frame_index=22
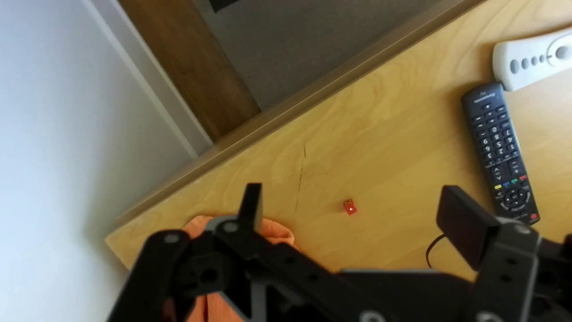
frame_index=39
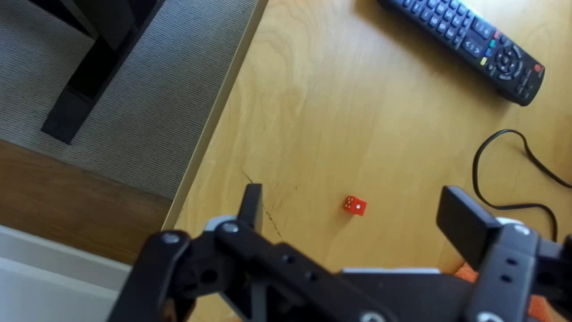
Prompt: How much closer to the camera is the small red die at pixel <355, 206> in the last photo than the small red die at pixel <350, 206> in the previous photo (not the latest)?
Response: 6.2 inches

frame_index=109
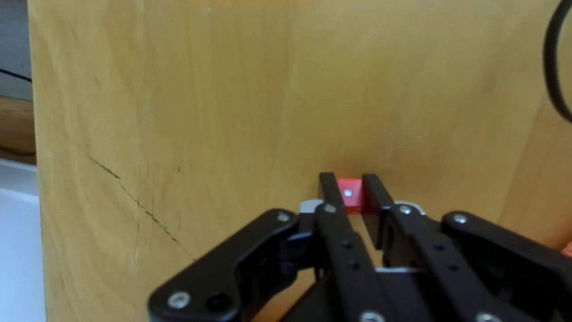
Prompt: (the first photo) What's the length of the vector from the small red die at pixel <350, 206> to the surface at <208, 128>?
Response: 35.8 inches

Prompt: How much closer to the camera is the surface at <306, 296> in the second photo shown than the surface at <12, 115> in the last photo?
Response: 38.1 inches

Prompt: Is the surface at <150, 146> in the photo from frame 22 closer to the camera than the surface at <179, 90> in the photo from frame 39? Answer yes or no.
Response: yes

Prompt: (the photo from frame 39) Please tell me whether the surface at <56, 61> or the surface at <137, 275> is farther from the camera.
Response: the surface at <56, 61>

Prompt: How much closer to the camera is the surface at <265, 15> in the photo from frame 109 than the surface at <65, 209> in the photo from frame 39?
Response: 31.8 inches

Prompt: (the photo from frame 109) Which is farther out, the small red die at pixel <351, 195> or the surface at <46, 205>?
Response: the surface at <46, 205>

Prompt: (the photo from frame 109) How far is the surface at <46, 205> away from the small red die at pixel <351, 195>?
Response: 7.5 inches

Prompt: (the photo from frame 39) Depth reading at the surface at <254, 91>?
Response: 11.9 inches

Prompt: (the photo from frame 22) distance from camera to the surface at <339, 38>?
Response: 45.3 inches

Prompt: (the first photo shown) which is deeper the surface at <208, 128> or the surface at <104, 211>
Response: the surface at <208, 128>

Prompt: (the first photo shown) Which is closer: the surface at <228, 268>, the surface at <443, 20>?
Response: the surface at <228, 268>

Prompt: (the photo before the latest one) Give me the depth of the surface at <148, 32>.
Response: 39.7 inches

